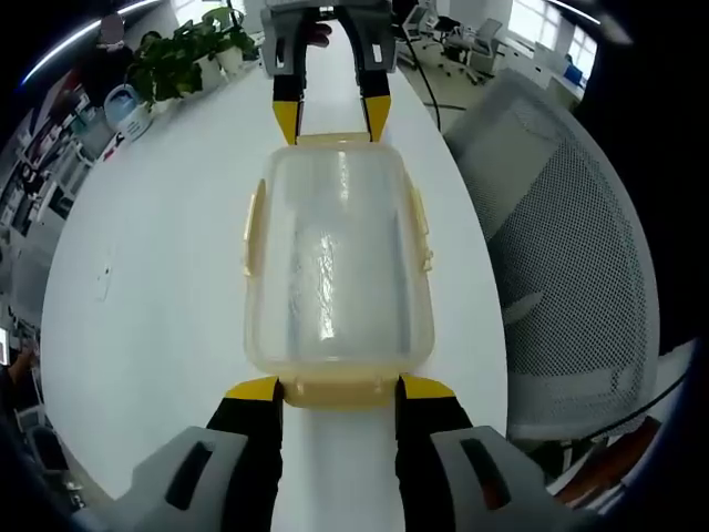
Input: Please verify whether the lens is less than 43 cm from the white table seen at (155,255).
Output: yes
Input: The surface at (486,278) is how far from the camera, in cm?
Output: 22.5 cm
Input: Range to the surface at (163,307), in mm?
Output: 227 mm
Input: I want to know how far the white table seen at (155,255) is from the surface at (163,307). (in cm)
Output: 8.8 cm
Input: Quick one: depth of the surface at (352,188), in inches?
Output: 7.2 in
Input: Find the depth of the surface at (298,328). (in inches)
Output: 6.1 in
